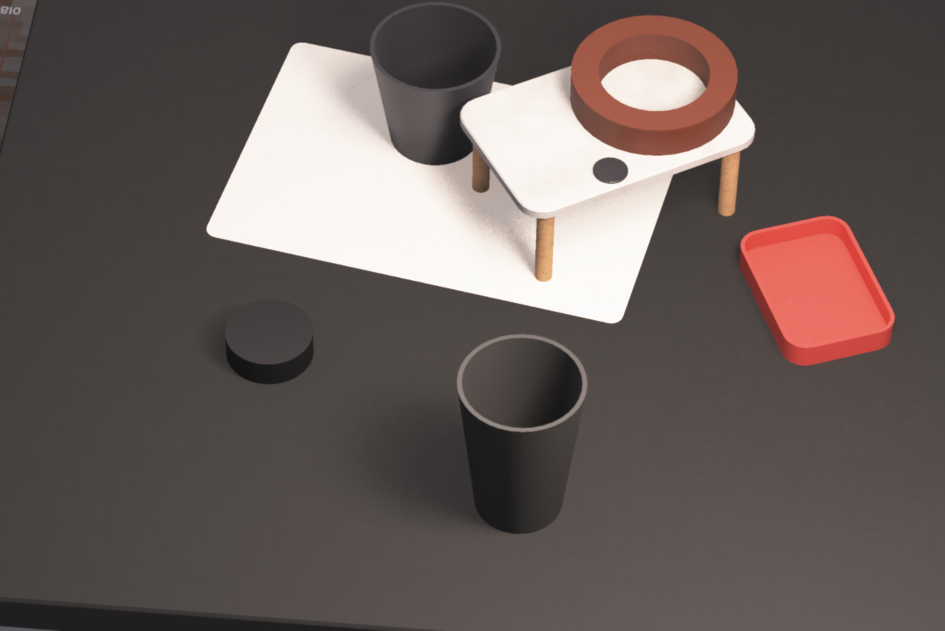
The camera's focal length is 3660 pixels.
Along the camera's viewing axis, point [721, 151] is 2.47m out.
The camera depth at point [247, 384] is 2.42m.
In the real scene, the cup @ [520, 428] and the cap @ [269, 341] are separated by 0.24m, point to point.
The distance from the camera to the cap @ [269, 341] is 2.42m.
The coin @ [610, 170] has a depth from the camera of 2.45m.
